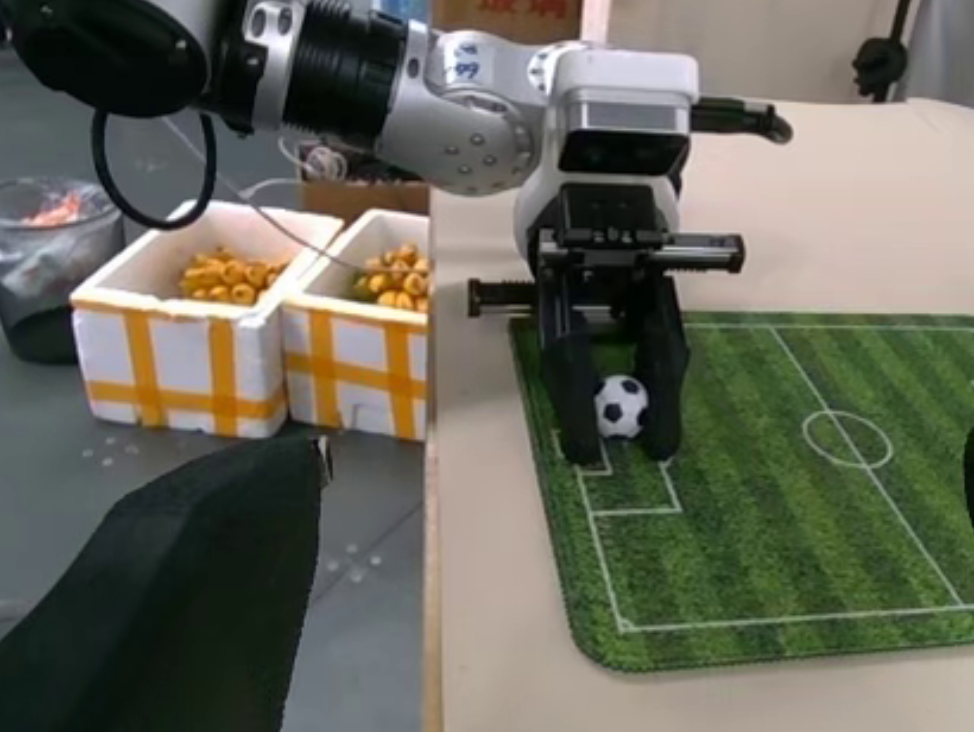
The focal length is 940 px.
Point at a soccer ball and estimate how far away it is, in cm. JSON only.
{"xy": [618, 398], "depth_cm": 32.0}
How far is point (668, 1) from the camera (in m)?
1.119
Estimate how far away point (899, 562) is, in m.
0.289
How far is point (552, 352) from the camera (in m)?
0.327
